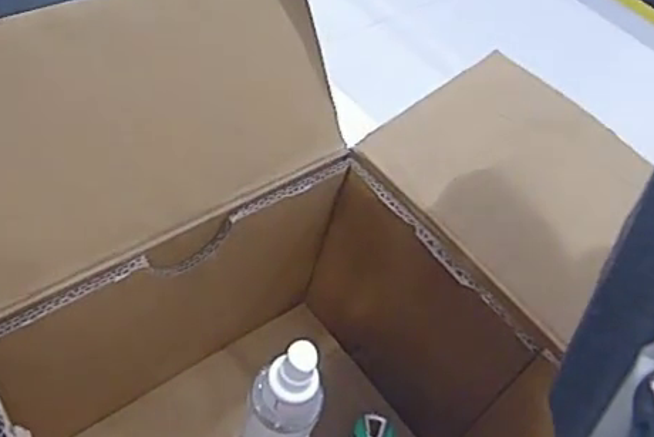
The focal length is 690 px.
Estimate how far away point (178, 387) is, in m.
0.445
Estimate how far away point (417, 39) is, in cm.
179.1
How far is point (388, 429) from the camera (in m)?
0.428
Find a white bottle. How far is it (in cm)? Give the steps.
Position in the image: (282, 413)
Edge pixels: (247, 404), (317, 422)
Size in pixels = √((317 - 247)² + (422 - 404)²) = 72 px
True size ≈ 3.7 cm
Depth = focal length × true size / size in pixels = 690 × 3.7 / 72 = 35.5 cm
